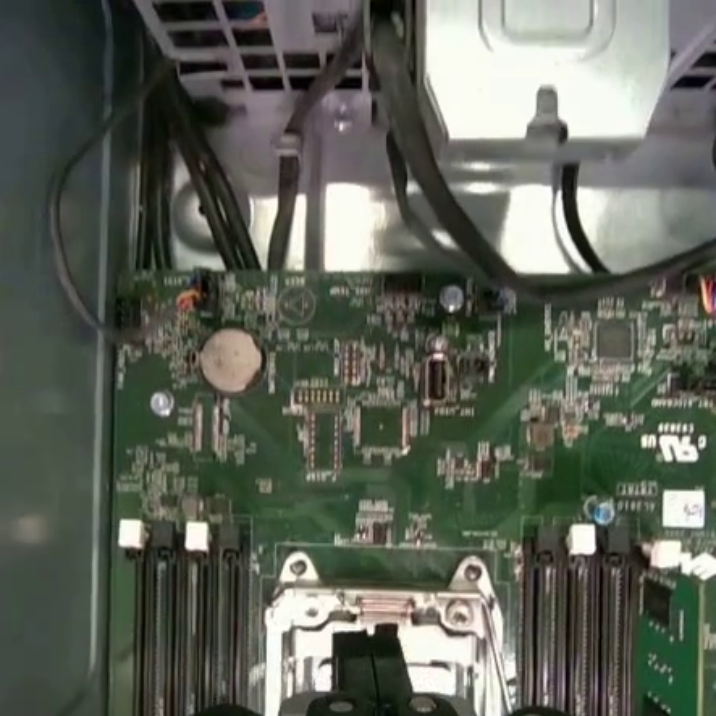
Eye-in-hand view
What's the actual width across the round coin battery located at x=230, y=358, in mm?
21 mm
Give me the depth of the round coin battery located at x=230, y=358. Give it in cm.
20.5 cm
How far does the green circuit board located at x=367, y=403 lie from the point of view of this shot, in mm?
208 mm
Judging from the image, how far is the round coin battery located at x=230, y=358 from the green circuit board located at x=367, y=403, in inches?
1.8 in
